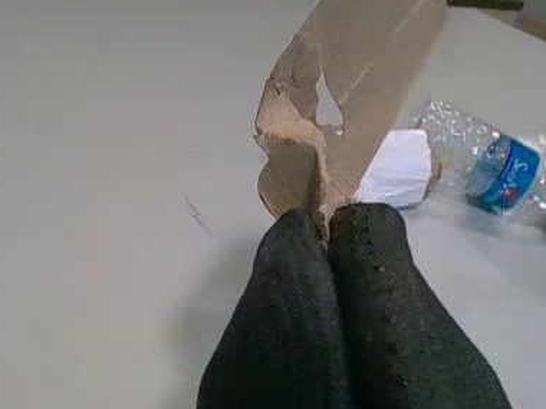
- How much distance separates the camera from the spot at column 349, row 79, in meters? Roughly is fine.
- roughly 0.13 meters
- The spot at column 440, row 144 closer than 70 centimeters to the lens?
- yes
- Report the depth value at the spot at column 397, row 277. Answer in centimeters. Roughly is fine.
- roughly 7 centimeters
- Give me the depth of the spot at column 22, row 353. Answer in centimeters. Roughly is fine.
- roughly 21 centimeters
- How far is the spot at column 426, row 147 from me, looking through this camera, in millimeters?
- roughly 366 millimeters
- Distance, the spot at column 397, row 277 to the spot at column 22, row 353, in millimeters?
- roughly 178 millimeters
